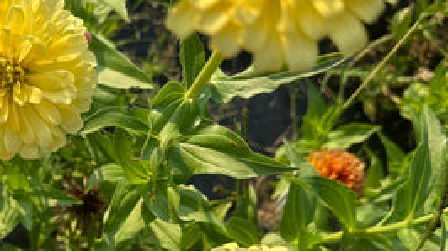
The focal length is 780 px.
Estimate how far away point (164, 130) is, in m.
0.365
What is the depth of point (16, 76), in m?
0.322
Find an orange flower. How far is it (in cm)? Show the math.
Position in the image: (339, 167)
Opposite edges: (310, 152), (364, 181)
Size in the image = √((364 - 310)² + (181 - 152)²) = 61 px
Real size ≈ 4.1 cm
Distance from the camera = focal length × real size / size in the image = 780 × 4.1 / 61 = 52.4 cm
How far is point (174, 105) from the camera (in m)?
0.366
